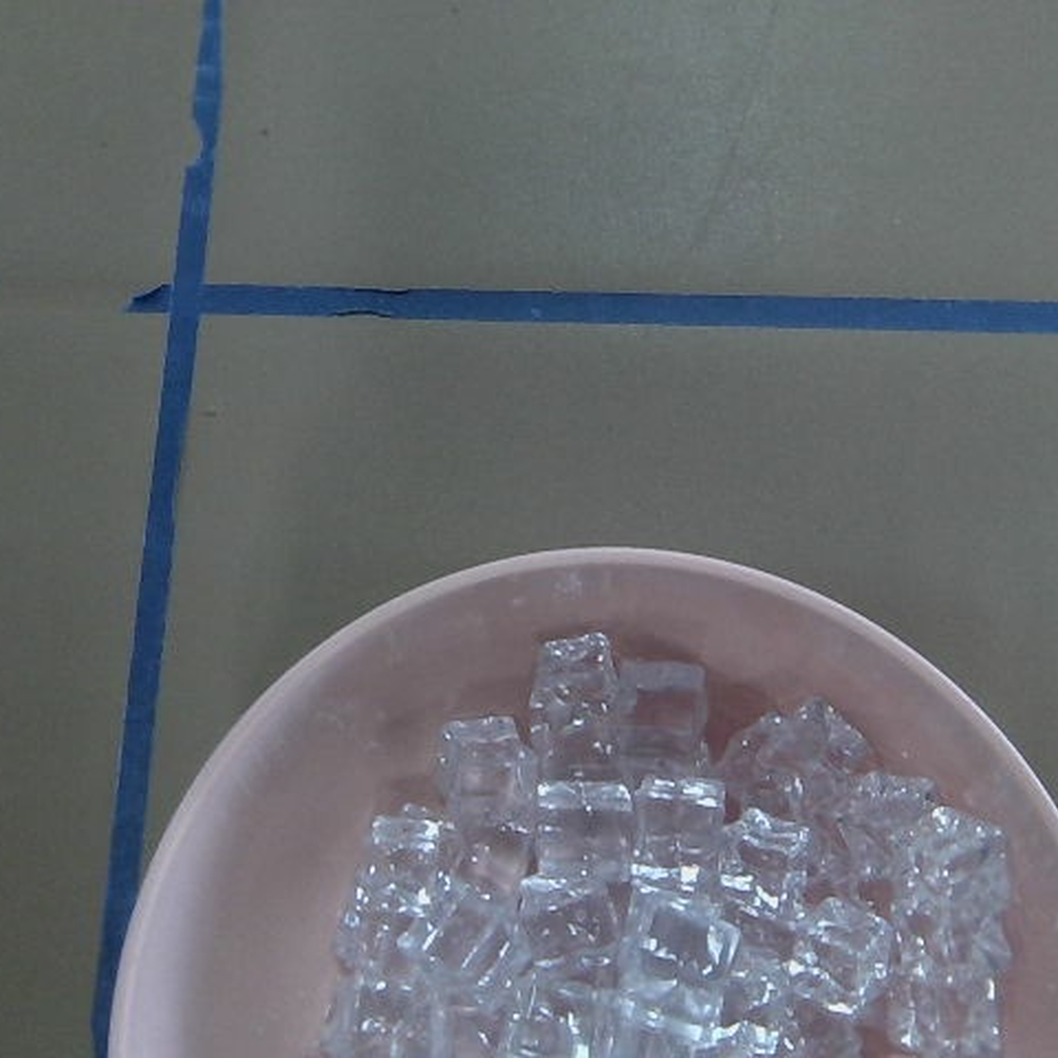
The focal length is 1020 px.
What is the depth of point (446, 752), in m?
0.275
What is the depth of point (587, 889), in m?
0.252
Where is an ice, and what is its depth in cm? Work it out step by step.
Location: (677, 810)
Opposite edges: (676, 889), (681, 779)
Apparent size = sqrt((681 - 676)^2 + (889 - 779)^2) = 110 px
Real size ≈ 2.7 cm
Distance = focal length * real size / apparent size = 1020 * 2.7 / 110 = 25.0 cm
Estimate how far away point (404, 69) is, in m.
0.340
